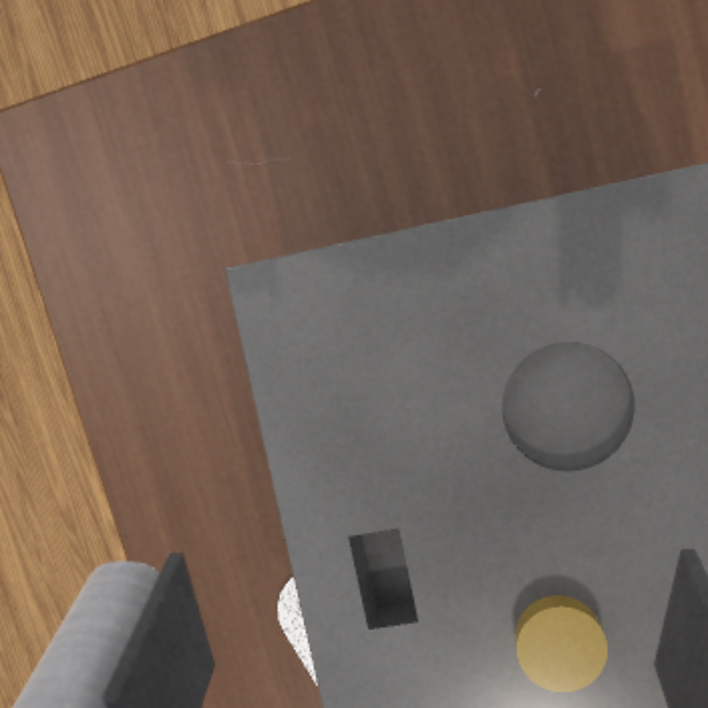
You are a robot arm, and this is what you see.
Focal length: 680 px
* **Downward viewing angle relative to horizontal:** 79 deg
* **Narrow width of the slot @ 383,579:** 0.012 m
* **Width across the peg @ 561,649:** 0.020 m
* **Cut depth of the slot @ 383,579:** 0.013 m
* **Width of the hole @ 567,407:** 0.029 m
